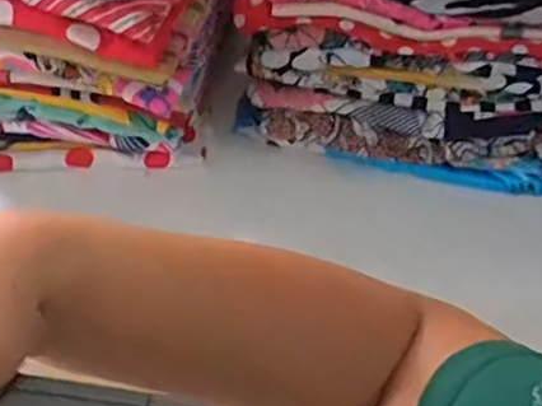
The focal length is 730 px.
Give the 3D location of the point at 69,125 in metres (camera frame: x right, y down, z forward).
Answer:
(-0.156, -0.060, 0.549)

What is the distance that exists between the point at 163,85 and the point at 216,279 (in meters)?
0.211

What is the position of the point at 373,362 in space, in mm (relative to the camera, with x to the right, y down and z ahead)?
(48, 76, 360)

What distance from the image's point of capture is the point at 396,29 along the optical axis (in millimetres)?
500

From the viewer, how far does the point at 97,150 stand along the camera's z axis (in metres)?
0.567

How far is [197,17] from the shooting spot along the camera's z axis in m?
0.502

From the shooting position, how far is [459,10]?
49.5 centimetres

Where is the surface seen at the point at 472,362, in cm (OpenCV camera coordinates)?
(9.0, 7.1, 34.1)

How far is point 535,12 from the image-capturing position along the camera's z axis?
0.491 metres

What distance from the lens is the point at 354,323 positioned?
345mm

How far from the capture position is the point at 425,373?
0.365 meters

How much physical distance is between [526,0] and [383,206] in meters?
0.176

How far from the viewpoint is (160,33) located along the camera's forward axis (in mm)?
459

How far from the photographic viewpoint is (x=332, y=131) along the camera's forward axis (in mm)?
553
